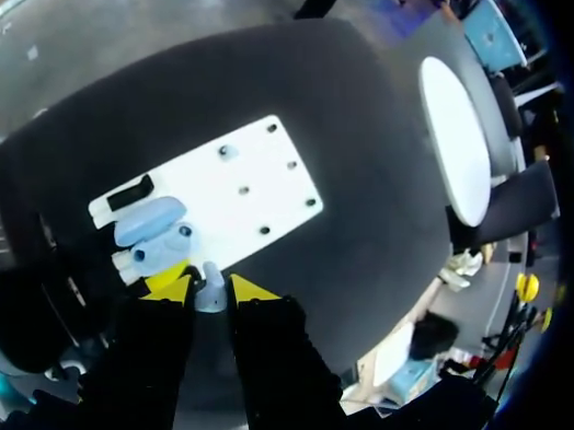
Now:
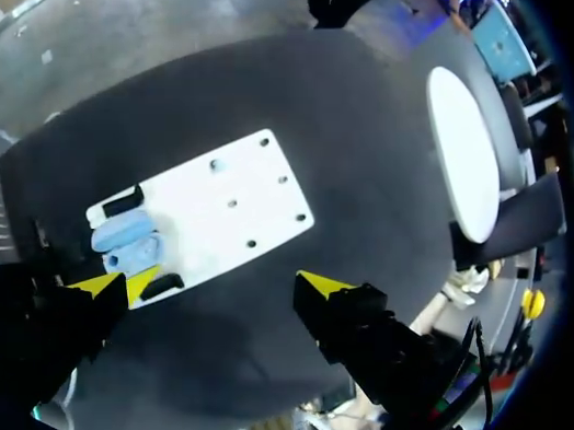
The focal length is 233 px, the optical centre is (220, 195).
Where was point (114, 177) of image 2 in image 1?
[116, 169]
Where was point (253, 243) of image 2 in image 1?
[267, 229]
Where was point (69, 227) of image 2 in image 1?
[76, 222]
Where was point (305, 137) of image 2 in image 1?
[310, 123]
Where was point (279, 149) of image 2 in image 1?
[286, 135]
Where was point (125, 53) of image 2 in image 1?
[112, 46]
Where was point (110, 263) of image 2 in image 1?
[135, 258]
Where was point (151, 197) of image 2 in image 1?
[160, 186]
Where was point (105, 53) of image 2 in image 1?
[92, 46]
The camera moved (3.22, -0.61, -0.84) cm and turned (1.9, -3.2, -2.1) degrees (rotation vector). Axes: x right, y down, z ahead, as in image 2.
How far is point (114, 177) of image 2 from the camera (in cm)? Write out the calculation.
In image 1: (116, 169)
Lens distortion: too large to triangulate
Estimated depth: about 31.1 cm
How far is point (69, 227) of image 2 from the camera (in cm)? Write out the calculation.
In image 1: (76, 222)
Lens distortion: too large to triangulate
Estimated depth: about 29.4 cm
